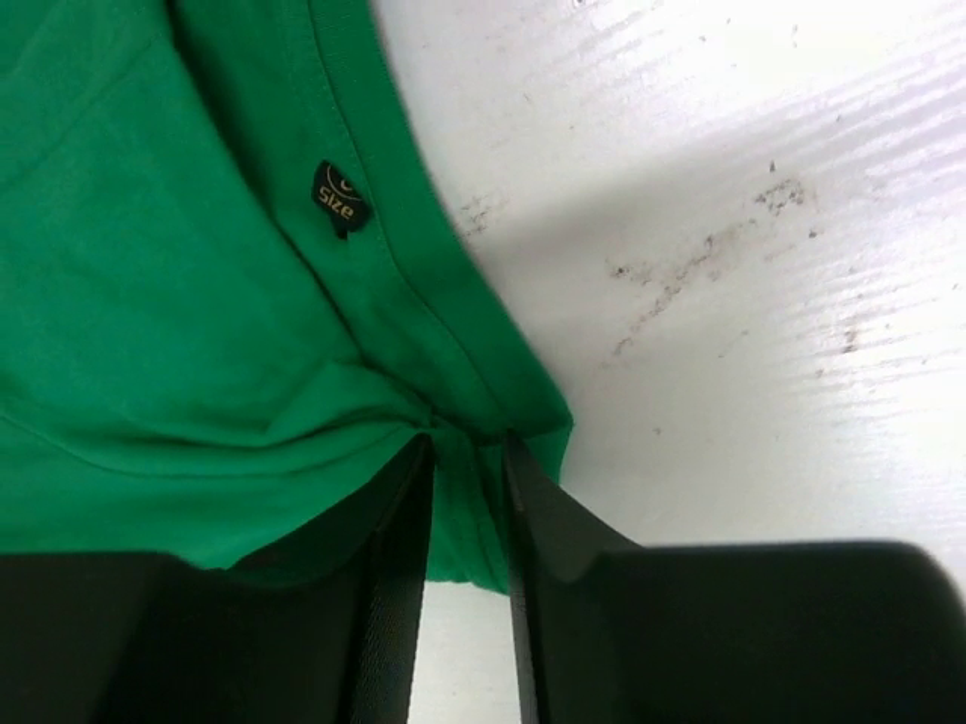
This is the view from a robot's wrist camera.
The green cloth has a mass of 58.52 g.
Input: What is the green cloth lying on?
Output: The green cloth is lying on a white surface with dark marks on it.
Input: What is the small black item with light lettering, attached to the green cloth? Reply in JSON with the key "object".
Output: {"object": "tag"}
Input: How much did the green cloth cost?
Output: The photo doesn't show what the green cloth cost, so I can't tell.
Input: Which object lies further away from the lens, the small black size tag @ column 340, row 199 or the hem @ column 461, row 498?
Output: the hem
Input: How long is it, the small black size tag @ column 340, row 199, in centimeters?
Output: 1.8cm
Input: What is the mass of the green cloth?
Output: 58.52 g
